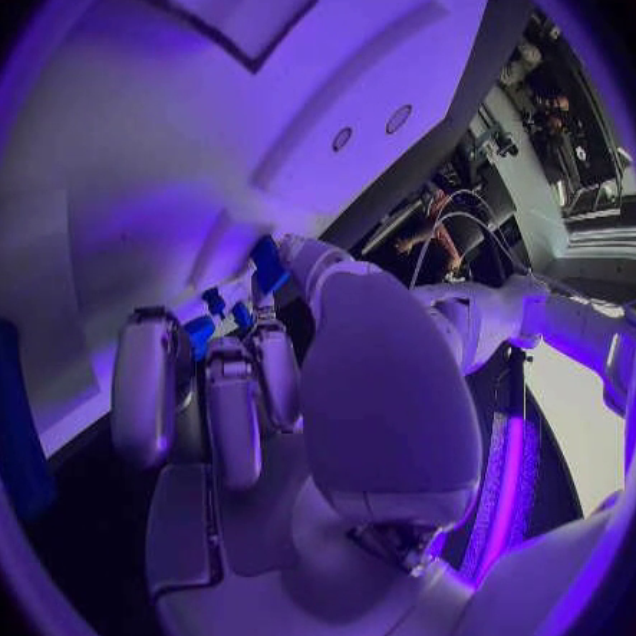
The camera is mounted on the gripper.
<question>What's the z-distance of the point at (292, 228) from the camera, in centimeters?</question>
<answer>14.4 centimeters</answer>
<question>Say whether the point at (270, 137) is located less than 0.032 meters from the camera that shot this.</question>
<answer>Nope</answer>
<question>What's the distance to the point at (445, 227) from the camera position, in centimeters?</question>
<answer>120.2 centimeters</answer>
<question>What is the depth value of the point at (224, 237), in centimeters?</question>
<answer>9.5 centimeters</answer>
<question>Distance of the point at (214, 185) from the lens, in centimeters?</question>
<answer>6.6 centimeters</answer>
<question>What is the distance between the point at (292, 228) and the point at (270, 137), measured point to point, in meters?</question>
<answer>0.079 meters</answer>
